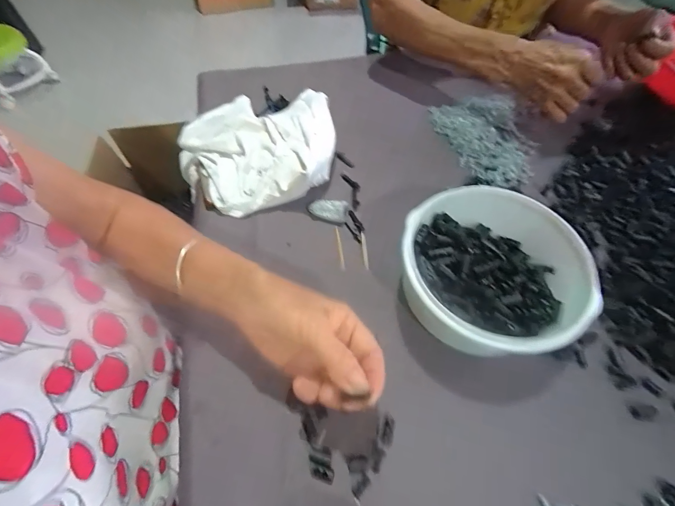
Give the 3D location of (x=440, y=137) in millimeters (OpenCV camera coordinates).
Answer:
(153, -173, 478)

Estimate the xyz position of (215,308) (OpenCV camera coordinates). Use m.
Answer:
(-0.102, 0.047, 0.268)

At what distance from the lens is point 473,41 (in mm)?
437

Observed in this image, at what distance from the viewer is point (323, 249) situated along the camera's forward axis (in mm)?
380

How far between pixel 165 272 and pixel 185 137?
0.254 m

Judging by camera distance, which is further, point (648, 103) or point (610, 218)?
point (648, 103)

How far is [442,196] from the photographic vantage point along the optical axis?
1.074 ft

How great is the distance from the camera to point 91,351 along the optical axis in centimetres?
22.1

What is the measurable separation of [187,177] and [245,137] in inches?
4.23

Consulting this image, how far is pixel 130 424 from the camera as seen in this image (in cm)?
25.5

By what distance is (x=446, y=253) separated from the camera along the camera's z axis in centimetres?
32.4

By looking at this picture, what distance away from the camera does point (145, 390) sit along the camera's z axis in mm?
273

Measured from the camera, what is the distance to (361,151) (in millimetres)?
475

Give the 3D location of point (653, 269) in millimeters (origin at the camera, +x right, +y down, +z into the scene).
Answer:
(331, 17, 336)

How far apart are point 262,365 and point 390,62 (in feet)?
1.858

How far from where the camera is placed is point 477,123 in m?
0.472

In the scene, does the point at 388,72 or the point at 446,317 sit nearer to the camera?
the point at 446,317

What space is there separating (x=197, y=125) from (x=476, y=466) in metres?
0.522

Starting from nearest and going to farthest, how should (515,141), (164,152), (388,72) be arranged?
1. (515,141)
2. (388,72)
3. (164,152)

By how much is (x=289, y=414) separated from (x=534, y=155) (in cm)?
46.0

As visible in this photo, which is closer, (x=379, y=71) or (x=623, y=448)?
(x=623, y=448)

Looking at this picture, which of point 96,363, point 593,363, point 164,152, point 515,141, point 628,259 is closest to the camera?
point 96,363

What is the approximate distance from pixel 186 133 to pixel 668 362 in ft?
2.040
